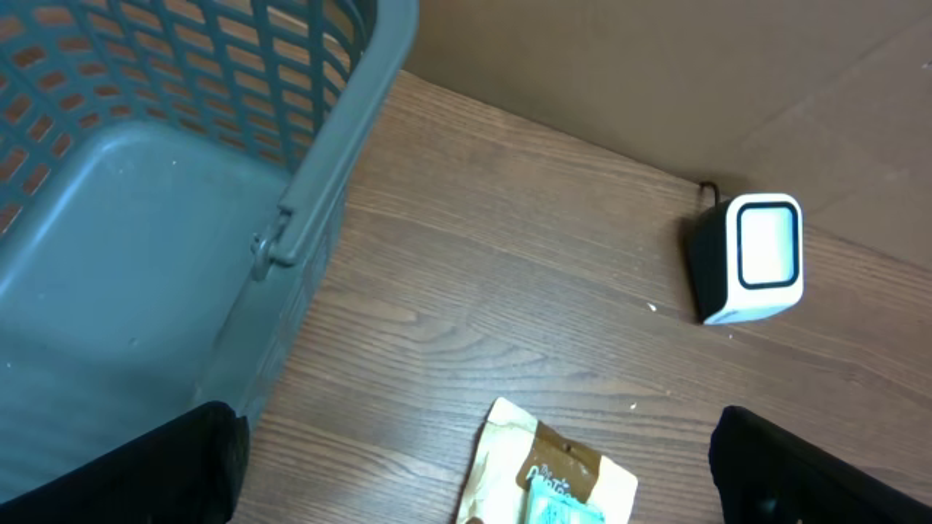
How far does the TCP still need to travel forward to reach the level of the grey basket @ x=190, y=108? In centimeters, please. 33.3
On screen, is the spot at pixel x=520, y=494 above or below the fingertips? below
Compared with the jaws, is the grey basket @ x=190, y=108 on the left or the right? left
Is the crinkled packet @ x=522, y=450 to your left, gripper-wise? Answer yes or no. no
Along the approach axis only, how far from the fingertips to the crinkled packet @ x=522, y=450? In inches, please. 9.1
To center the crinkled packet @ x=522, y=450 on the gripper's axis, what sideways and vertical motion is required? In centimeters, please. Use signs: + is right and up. 4.7, -26.0
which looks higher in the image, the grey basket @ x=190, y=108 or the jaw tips the grey basket @ x=190, y=108
